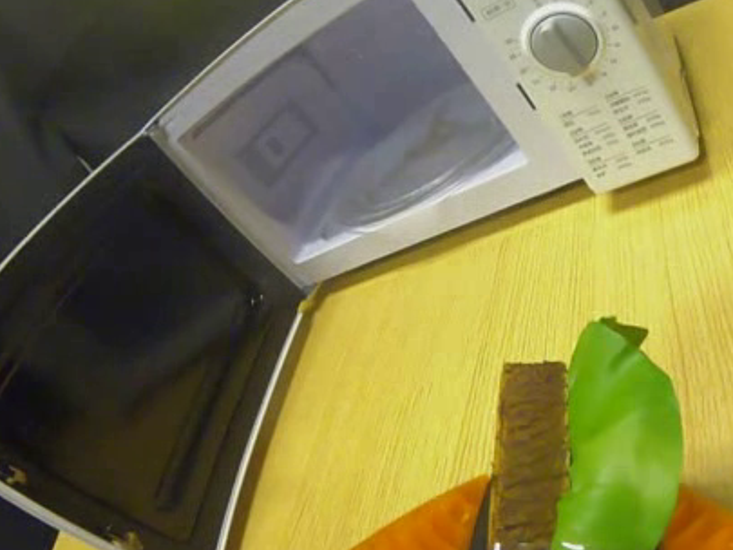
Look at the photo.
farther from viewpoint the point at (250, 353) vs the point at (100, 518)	The point at (250, 353).
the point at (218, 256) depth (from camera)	508 mm.
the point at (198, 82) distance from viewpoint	425 mm.
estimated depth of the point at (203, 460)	395 mm.
